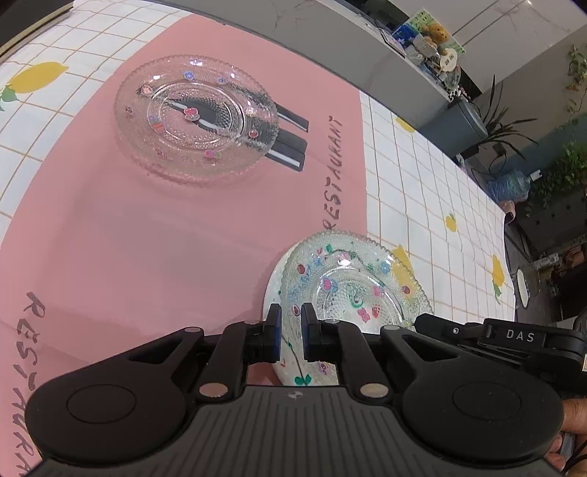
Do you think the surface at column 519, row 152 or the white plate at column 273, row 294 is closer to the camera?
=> the white plate at column 273, row 294
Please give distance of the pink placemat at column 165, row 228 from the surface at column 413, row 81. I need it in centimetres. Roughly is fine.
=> about 149 cm
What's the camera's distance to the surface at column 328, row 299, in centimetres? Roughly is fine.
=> about 20 cm
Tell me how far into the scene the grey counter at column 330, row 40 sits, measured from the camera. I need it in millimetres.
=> about 1042 mm
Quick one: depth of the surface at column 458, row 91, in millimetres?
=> about 1243 mm
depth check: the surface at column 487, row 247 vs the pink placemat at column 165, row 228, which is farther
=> the surface at column 487, row 247
